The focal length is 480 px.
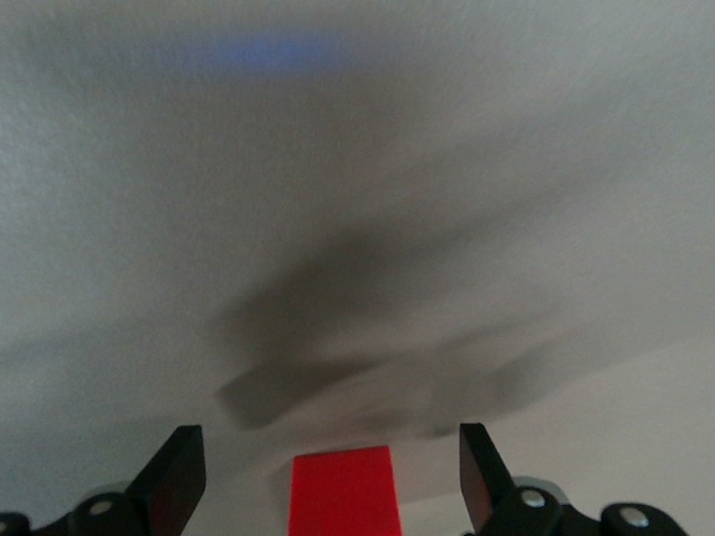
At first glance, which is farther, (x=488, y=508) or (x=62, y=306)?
(x=62, y=306)

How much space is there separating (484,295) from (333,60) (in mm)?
80

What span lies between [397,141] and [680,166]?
7.9cm

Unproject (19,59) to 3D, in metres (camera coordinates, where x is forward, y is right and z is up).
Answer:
(0.109, -0.077, 0.048)

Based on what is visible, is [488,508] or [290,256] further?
[290,256]

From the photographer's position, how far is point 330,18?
0.108 m

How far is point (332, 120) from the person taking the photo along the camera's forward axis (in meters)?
0.119

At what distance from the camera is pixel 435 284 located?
0.144m

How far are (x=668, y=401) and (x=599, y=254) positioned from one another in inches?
2.91

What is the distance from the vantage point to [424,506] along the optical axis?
0.195m

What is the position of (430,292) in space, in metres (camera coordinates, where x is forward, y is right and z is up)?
(0.145, 0.022, -0.007)

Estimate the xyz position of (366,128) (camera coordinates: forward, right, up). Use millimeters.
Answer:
(121, 2, 35)

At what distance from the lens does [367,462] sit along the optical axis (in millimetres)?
175

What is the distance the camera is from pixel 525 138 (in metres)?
0.124

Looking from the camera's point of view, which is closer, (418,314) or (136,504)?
(136,504)

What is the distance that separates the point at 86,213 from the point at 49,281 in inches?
1.02

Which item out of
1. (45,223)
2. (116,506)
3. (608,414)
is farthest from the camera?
(608,414)

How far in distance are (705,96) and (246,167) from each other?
119 mm

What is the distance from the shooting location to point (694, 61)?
116 mm

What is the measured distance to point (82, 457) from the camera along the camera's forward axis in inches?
6.74

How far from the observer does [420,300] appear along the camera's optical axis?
0.146m

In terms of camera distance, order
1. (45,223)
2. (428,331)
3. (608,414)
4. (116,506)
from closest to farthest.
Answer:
1. (116,506)
2. (45,223)
3. (428,331)
4. (608,414)

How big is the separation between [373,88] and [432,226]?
41 mm
